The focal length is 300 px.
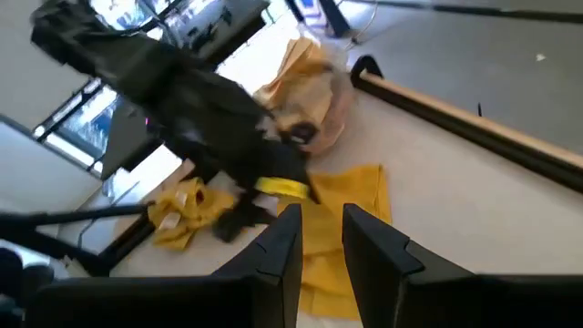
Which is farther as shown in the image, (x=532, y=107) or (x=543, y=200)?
(x=532, y=107)

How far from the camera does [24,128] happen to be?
268.9cm

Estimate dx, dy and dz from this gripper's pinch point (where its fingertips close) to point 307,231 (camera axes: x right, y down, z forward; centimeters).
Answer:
(0.5, 8.7, 34.7)

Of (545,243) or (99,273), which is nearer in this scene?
(545,243)

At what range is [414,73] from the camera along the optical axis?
1827mm

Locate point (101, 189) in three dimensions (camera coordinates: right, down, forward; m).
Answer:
(-2.185, 0.294, 3.270)

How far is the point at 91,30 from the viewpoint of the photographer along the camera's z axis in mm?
348

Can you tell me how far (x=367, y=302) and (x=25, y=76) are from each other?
3461 millimetres

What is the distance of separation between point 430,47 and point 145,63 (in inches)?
78.43

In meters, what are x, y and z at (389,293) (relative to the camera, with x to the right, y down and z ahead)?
(0.021, 0.029, 0.066)

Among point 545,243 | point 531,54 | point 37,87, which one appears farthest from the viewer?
point 37,87

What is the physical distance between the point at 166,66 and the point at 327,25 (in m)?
2.57

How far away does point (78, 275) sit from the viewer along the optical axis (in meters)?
0.65

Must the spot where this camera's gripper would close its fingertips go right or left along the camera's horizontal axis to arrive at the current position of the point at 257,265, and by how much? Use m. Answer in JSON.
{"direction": "left", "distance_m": 0.019}

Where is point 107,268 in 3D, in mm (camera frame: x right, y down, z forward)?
(-463, 255, 711)

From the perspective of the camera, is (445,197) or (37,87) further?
(37,87)

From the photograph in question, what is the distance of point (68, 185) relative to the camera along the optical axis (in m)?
3.10

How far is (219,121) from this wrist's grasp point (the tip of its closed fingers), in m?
0.17

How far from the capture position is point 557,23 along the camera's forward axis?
58.71 inches

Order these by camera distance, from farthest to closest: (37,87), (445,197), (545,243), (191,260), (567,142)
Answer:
1. (37,87)
2. (567,142)
3. (191,260)
4. (445,197)
5. (545,243)

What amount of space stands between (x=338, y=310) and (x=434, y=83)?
1.63 m

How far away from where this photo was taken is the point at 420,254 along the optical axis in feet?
0.22

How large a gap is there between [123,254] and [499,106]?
5.292ft

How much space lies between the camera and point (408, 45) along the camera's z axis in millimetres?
2025

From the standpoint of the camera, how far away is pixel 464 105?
1.48m

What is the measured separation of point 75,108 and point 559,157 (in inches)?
138.99

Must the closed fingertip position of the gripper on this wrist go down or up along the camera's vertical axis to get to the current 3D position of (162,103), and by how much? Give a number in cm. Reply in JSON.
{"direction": "up", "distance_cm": 7.8}
